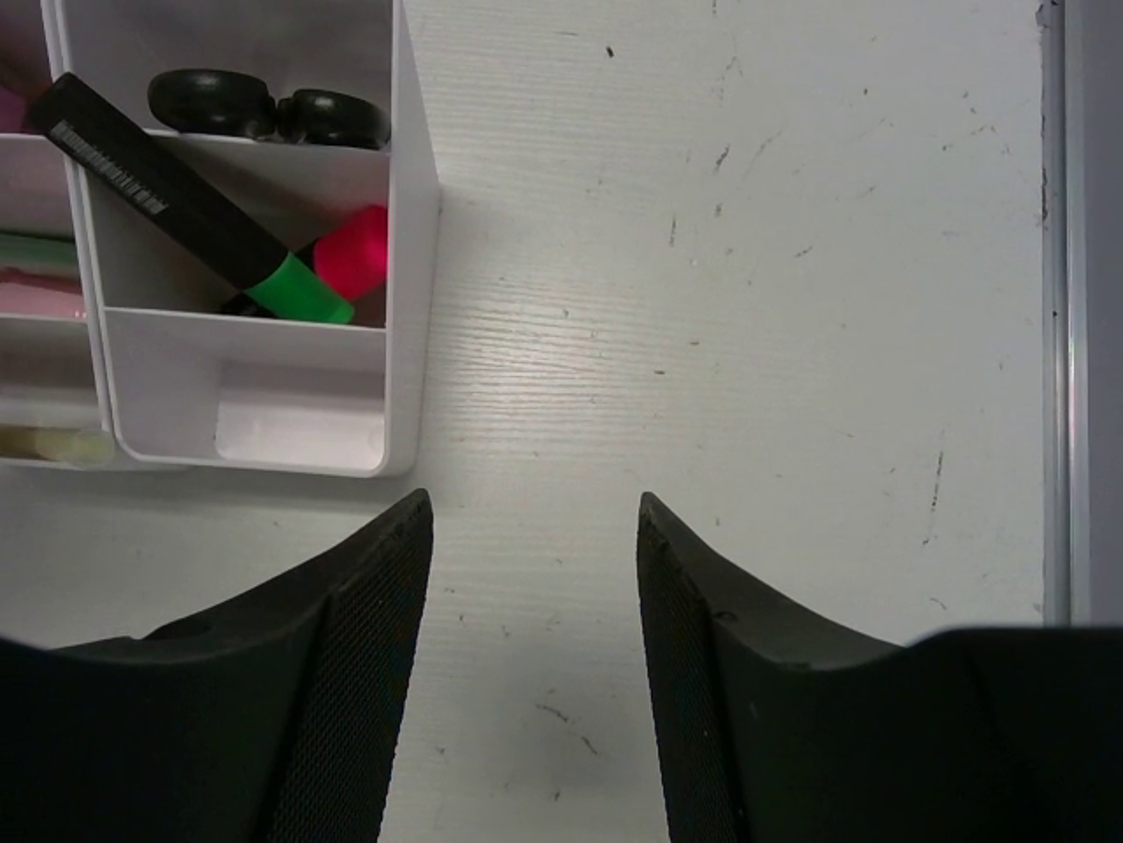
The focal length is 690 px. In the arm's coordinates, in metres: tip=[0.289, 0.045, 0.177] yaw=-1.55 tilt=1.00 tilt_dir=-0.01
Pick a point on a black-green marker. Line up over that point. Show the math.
Black-green marker: pixel (118, 153)
Where the gripper would land: (532, 509)
Gap right in the image ≈ -0.120 m
Gap up in the image ≈ 0.101 m
Image right, in the arm's axes = (cos(yaw), sin(yaw)) = (cos(-1.55), sin(-1.55)) = (0.021, -1.000)
Image up, in the arm's axes = (-sin(yaw), cos(yaw)) = (1.000, 0.021)
Move = gap right * image right + gap up * image up = -0.120 * (0.021, -1.000) + 0.101 * (1.000, 0.021) = (0.098, 0.122) m
Goal = tip + move = (0.289, 0.045) + (0.098, 0.122) = (0.387, 0.167) m
Distance to move = sqrt(0.098^2 + 0.122^2) = 0.156 m
Lined up already (within 0.02 m)? 0.156 >= 0.02, so no
